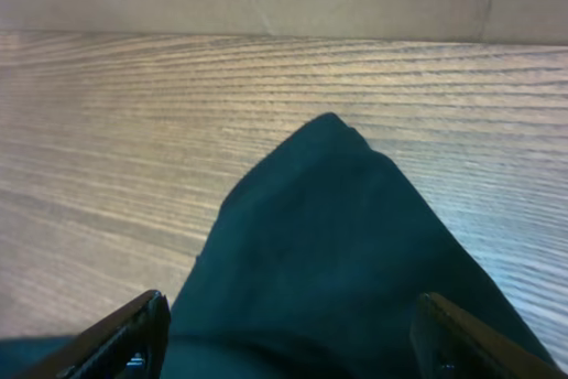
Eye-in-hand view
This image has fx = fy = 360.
Operator: Can you tell me the distance from the gripper's fingers to the fabric at (330, 246) (centimetres)? Format: JSON
Robot: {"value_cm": 11}
